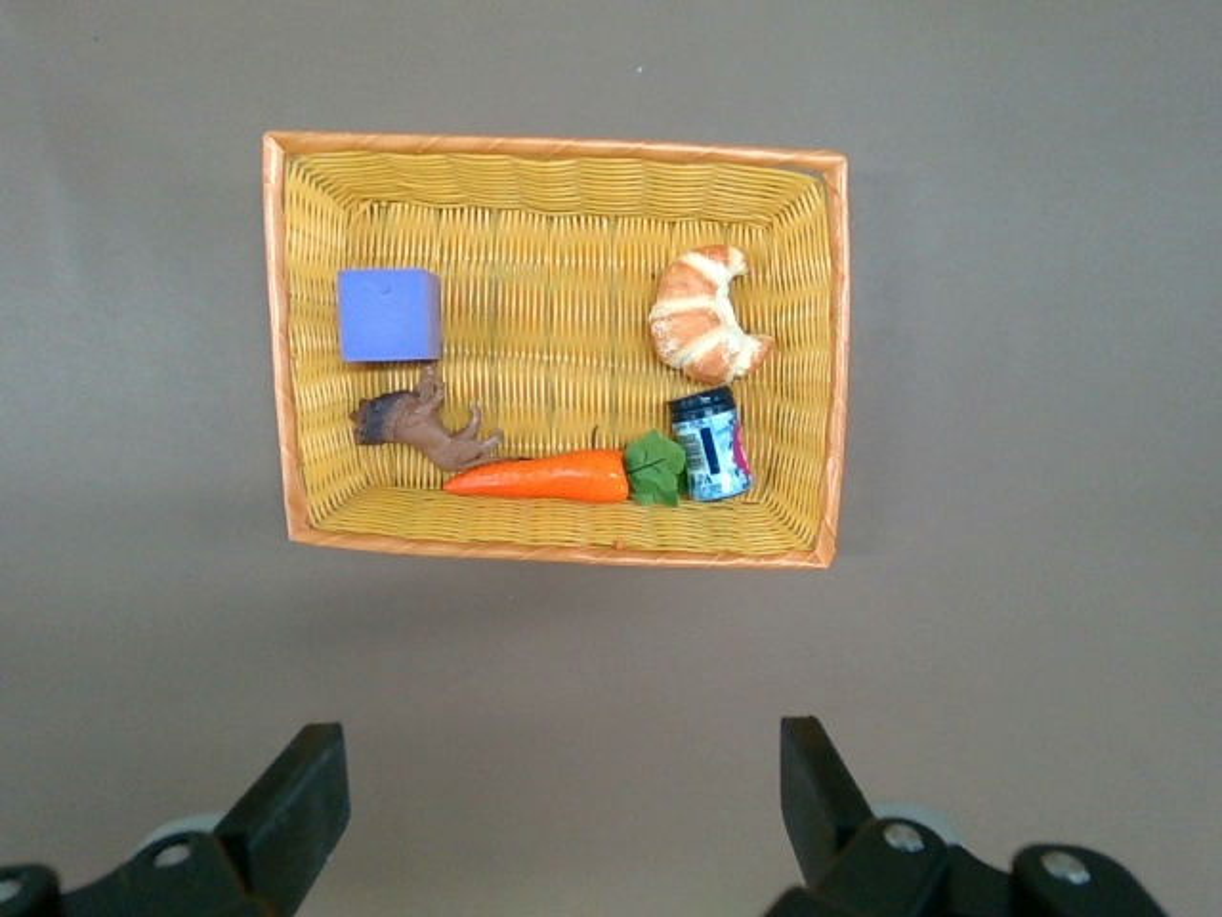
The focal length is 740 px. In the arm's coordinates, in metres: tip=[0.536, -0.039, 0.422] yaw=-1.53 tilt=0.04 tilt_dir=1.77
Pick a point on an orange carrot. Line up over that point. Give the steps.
Orange carrot: at (587, 476)
Spot straight below the gripper: (617, 479)
Gap right in the picture ≈ -0.022 m
Gap up in the picture ≈ 0.001 m
Picture right, in the arm's axes = (cos(yaw), sin(yaw)) = (cos(-1.53), sin(-1.53)) = (0.041, -0.999)
Picture up, in the arm's axes = (-sin(yaw), cos(yaw)) = (0.999, 0.041)
Move = gap right × picture right + gap up × picture up = -0.022 × (0.041, -0.999) + 0.001 × (0.999, 0.041) = (0.000, 0.022) m
Goal = tip + move = (0.536, -0.039) + (0.000, 0.022) = (0.536, -0.017) m
Length of the move = √(0.000² + 0.022²) = 0.022 m
Lined up to begin with (within 0.02 m)? 0.022 ≥ 0.02, so no
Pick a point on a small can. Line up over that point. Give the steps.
Small can: at (707, 428)
Spot straight below the gripper: (617, 479)
Gap right in the picture ≈ 0.066 m
Gap up in the picture ≈ 0.037 m
Picture right, in the arm's axes = (cos(yaw), sin(yaw)) = (cos(-1.53), sin(-1.53)) = (0.041, -0.999)
Picture up, in the arm's axes = (-sin(yaw), cos(yaw)) = (0.999, 0.041)
Move = gap right × picture right + gap up × picture up = 0.066 × (0.041, -0.999) + 0.037 × (0.999, 0.041) = (0.040, -0.064) m
Goal = tip + move = (0.536, -0.039) + (0.040, -0.064) = (0.576, -0.103) m
Length of the move = √(0.040² + (-0.064)²) = 0.075 m
Lined up to begin with (within 0.02 m)? 0.075 ≥ 0.02, so no
